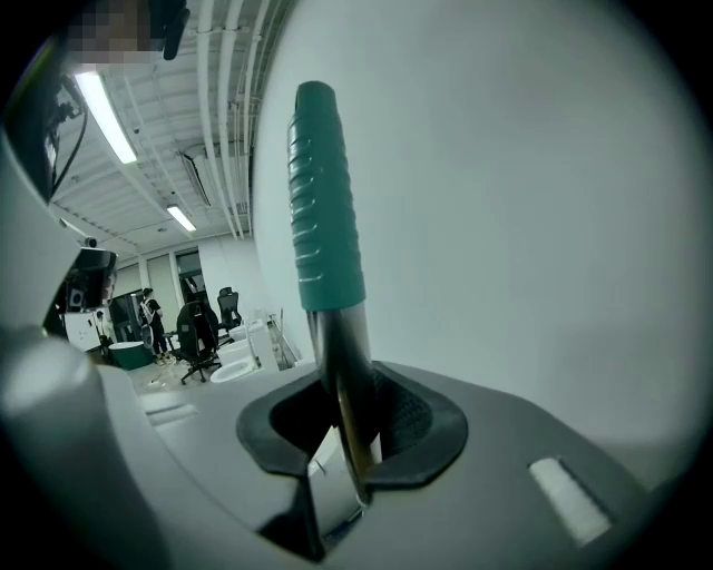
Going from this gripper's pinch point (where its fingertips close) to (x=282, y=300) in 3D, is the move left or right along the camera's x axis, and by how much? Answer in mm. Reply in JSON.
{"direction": "left", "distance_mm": 666}

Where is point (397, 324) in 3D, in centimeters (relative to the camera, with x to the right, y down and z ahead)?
(6.1, 7.2, 25.1)

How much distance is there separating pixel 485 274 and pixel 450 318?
65mm

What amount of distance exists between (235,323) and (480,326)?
11.709 feet

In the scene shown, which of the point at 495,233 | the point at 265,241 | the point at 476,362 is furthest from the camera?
the point at 265,241

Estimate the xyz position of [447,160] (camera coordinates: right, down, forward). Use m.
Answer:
(0.088, -0.115, 0.134)

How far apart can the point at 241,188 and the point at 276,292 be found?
5.907 feet

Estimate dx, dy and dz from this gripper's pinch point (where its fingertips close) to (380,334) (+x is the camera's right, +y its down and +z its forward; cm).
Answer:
(4.8, 4.9, 18.6)

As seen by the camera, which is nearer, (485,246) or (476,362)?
(485,246)

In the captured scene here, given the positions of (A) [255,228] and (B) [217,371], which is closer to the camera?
(B) [217,371]

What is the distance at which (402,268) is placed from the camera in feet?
0.72

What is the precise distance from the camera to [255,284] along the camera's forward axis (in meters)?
3.76

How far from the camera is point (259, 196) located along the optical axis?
4.977ft

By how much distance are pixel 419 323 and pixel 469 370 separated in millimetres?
86

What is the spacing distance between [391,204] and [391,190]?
1.7 centimetres

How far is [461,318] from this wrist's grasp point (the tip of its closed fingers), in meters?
0.13

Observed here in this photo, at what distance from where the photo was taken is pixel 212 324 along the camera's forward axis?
167.2 cm

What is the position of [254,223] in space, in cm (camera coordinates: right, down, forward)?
(-183.6, -97.6, 265.6)

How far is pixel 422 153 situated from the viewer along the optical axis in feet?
0.50

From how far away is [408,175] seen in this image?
0.573 feet

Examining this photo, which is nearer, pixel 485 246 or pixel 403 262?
pixel 485 246

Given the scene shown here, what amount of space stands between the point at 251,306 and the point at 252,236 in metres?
1.78

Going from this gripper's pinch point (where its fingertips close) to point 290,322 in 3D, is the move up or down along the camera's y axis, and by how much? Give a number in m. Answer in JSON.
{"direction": "down", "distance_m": 0.323}

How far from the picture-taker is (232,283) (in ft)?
11.56

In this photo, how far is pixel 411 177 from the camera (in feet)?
0.56

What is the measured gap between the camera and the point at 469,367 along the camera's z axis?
0.16 metres

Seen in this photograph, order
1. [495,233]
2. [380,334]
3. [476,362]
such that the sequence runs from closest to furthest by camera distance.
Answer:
[495,233] → [476,362] → [380,334]
